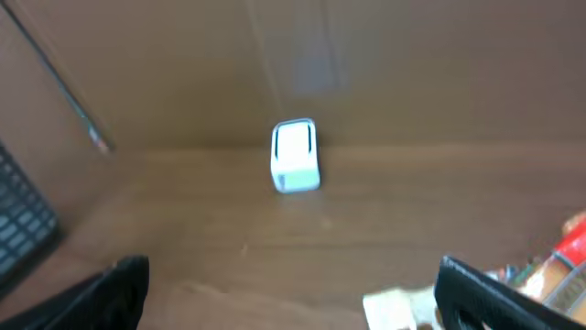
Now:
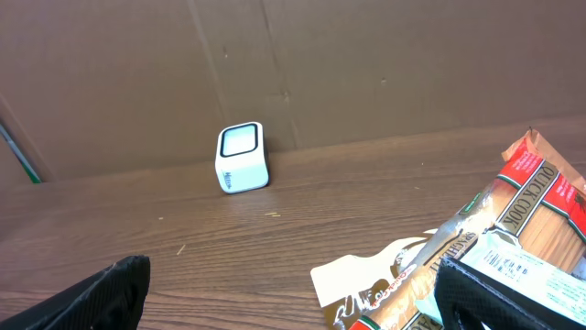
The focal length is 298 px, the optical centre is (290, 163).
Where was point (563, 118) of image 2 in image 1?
out of view
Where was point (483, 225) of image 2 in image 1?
hidden
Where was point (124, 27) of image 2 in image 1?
[180, 18]
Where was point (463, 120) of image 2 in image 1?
[526, 133]
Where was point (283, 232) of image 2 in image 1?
[335, 246]
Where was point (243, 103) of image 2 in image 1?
[295, 97]
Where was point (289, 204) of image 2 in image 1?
[340, 214]
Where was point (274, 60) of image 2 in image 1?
[330, 60]
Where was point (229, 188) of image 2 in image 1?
[283, 189]
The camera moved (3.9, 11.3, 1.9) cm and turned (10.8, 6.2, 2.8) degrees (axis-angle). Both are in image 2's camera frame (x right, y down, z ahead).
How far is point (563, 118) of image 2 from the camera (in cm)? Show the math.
Same point in image 1: out of view, so can't triangulate
Depth by eye ≈ 50.6 cm
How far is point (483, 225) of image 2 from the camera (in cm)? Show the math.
Same point in image 1: hidden, so can't triangulate
Depth by eye ≈ 23.7 cm
